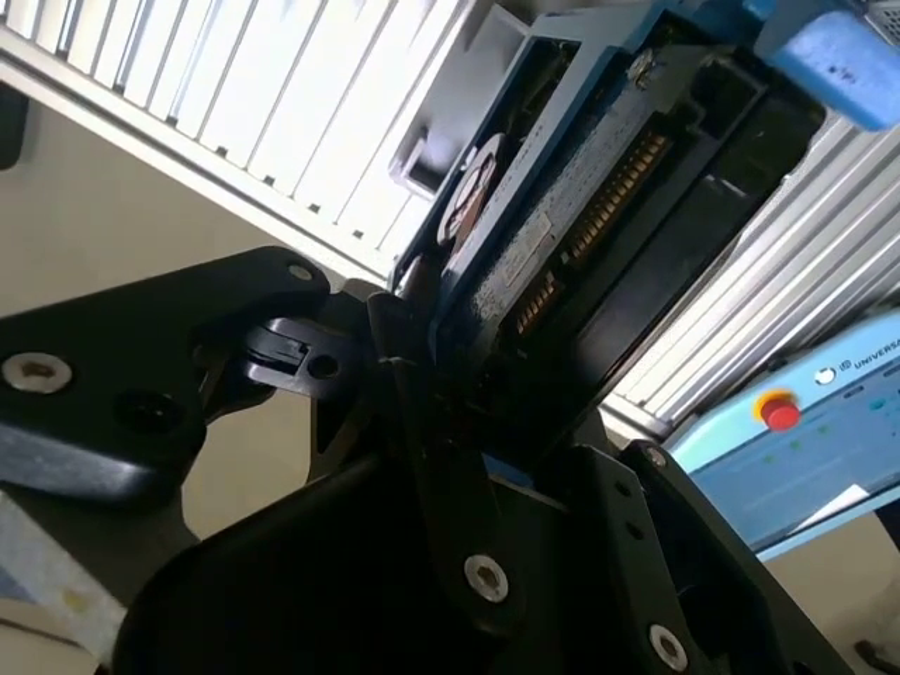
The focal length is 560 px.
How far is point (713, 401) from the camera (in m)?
0.545
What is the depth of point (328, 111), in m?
0.412
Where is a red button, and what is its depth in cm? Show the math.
Pixel: (779, 414)
Edge pixels: (761, 414), (799, 414)
Size in the image = 799 - 761 = 38 px
Actual size: about 3.1 cm
Distance from the camera = focal length * actual size / size in the image = 560 * 3.1 / 38 = 45.7 cm
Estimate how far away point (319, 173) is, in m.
0.435
